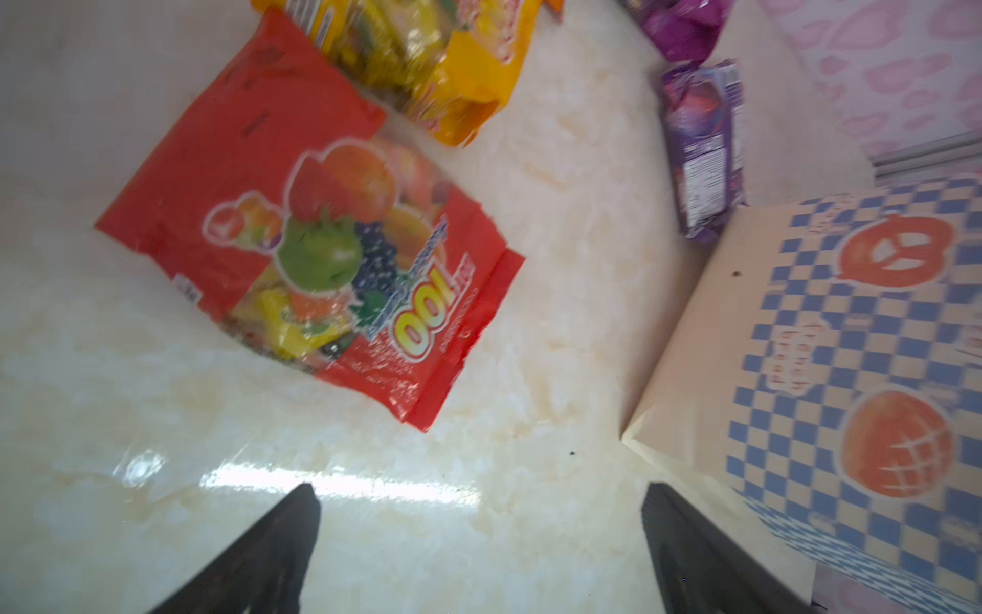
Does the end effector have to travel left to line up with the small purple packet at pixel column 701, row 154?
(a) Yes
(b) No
(b) No

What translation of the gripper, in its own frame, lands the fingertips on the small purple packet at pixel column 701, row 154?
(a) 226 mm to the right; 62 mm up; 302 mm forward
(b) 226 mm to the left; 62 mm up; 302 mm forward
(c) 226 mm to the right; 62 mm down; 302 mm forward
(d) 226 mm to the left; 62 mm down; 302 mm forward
(a) 226 mm to the right; 62 mm up; 302 mm forward

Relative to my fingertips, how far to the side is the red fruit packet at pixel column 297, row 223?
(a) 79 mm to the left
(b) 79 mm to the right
(a) 79 mm to the left

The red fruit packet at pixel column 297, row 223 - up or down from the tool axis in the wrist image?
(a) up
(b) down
(a) up

